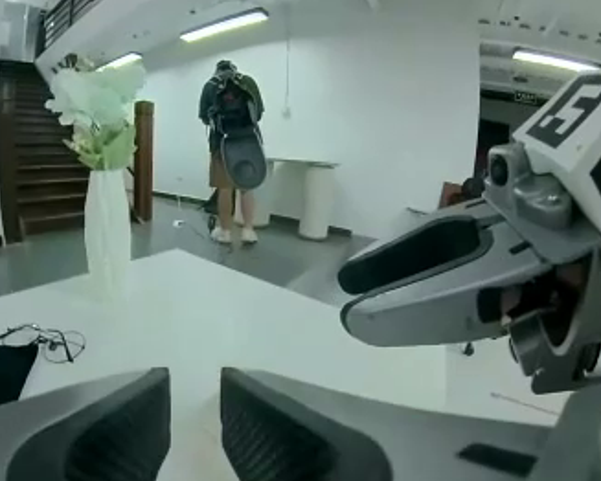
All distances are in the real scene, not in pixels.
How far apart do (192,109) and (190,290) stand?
359.0 centimetres

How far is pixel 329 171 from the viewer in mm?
2632

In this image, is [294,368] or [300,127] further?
[300,127]

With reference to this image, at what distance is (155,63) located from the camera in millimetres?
3303

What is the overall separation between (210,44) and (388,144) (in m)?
2.523

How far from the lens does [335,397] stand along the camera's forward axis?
8.6cm

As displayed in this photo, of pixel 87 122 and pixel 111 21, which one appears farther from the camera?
pixel 111 21

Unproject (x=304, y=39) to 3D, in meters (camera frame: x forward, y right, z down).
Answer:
(2.696, 0.184, -2.146)

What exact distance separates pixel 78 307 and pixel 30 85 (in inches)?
191.56

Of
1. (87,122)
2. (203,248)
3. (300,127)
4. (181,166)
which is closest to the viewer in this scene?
(87,122)

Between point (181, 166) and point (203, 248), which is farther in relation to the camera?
point (181, 166)

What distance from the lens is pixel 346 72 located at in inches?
104.01

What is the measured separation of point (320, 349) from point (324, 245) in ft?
7.667

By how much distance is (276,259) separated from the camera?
7.045ft

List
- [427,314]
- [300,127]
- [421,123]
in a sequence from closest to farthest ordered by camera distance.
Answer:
[427,314], [421,123], [300,127]

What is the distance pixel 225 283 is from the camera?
1.686 ft

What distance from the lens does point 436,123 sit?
248.8cm

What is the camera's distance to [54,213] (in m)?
1.773

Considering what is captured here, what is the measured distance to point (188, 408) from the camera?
0.234 m

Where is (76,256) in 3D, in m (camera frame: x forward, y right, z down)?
(1.465, -1.500, 0.125)

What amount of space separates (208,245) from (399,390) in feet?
6.766

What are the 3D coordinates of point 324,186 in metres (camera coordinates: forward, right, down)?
(2.645, 0.230, -0.497)

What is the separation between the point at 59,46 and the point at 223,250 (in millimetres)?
4101
